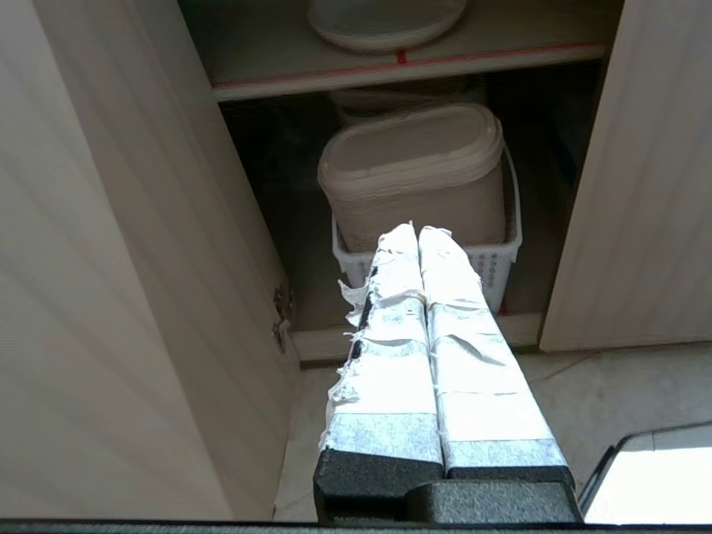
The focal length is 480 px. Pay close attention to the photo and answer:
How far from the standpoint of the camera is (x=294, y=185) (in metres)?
1.045

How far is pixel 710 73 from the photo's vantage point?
0.407 m

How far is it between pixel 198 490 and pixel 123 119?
344mm

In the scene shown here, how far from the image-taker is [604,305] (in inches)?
25.92

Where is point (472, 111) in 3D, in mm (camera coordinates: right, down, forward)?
(147, -195, 601)

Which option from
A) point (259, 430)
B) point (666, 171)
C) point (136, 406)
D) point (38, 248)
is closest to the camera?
point (38, 248)

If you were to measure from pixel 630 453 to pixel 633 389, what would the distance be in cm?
31.4

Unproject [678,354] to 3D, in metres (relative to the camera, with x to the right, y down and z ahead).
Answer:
(0.525, 0.142, 0.751)

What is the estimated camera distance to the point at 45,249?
305mm

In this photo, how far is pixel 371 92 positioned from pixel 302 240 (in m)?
0.338

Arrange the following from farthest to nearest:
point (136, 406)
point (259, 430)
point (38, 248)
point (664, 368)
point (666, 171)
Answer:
point (664, 368)
point (259, 430)
point (666, 171)
point (136, 406)
point (38, 248)

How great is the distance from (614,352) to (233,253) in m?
0.627

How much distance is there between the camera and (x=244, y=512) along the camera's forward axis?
567 mm

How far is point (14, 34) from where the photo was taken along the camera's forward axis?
288 mm

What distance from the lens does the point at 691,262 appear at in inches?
23.15

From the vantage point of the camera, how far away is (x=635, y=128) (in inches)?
17.71

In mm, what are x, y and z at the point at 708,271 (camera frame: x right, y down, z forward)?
(458, 6, 599)

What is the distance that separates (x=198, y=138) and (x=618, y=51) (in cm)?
39.9

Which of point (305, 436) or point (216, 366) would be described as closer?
point (216, 366)

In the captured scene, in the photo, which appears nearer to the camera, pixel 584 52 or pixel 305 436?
pixel 584 52

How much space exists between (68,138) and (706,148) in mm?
558

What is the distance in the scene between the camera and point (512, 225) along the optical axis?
64.0 cm

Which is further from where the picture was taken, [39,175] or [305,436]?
[305,436]
